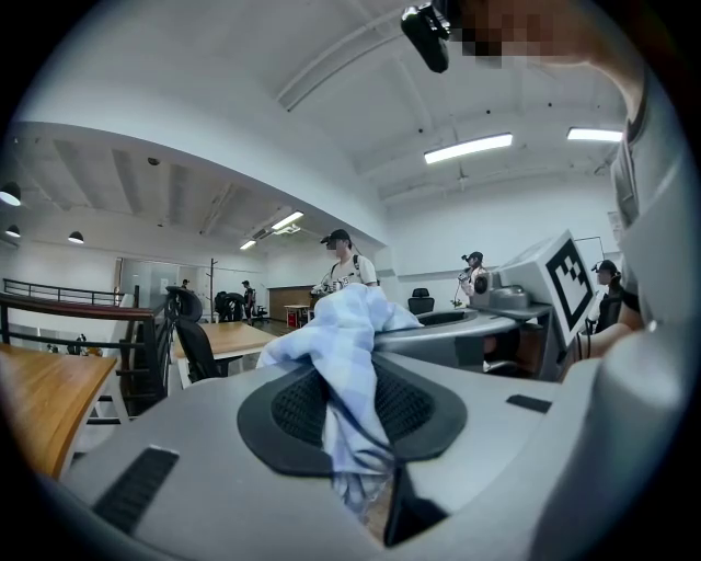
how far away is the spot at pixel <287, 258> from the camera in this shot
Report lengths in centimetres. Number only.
550.6
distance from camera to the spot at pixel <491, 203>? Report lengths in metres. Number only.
2.438
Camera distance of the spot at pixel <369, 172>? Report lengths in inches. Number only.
100.4
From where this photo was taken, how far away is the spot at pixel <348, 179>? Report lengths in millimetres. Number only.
2431
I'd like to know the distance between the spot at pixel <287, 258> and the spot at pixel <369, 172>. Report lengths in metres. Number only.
4.025
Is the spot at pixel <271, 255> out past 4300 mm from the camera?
Yep
